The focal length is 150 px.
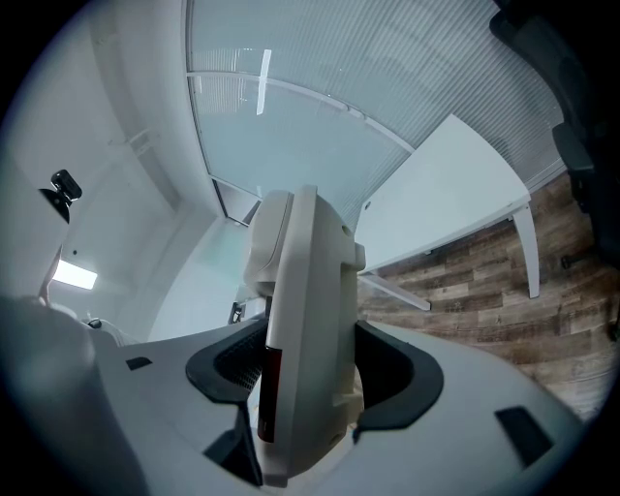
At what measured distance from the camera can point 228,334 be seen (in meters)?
0.067

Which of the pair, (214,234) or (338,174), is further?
(214,234)

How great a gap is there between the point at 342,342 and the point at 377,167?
38.04 inches

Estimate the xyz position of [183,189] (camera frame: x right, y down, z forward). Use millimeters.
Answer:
(-2053, -923, 1831)

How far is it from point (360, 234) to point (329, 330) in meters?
0.789

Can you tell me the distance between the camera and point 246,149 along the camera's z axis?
97.8cm

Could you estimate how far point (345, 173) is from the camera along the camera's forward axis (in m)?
0.906

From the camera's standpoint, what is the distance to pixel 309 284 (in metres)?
0.082

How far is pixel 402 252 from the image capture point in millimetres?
421

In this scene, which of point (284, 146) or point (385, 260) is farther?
point (284, 146)

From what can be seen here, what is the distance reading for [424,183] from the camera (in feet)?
1.426

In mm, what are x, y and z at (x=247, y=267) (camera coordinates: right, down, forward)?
(-45, 15, 98)

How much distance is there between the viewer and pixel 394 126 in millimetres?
554

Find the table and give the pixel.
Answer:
(446,195)

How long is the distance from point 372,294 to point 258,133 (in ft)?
5.978

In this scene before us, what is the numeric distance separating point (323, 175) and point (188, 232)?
2.328 meters

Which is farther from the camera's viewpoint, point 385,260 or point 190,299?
point 190,299

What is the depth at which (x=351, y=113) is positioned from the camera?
58.3cm
